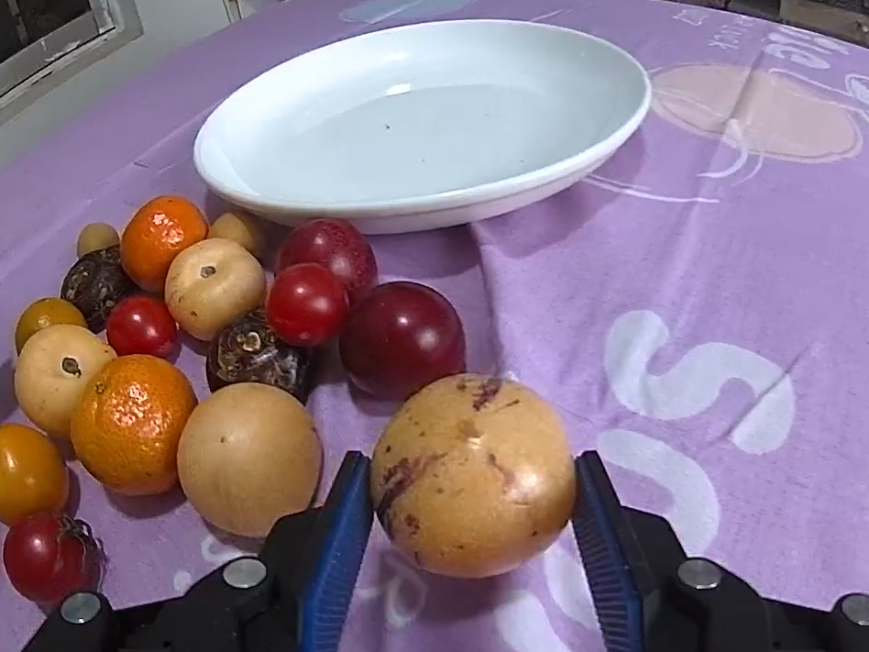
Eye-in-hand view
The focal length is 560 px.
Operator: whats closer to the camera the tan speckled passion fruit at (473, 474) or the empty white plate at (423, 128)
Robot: tan speckled passion fruit
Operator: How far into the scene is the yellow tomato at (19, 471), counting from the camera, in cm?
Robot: 14.2
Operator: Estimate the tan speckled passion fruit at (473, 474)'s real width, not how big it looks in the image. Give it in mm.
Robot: 41
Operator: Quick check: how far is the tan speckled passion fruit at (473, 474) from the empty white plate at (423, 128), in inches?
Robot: 10.1
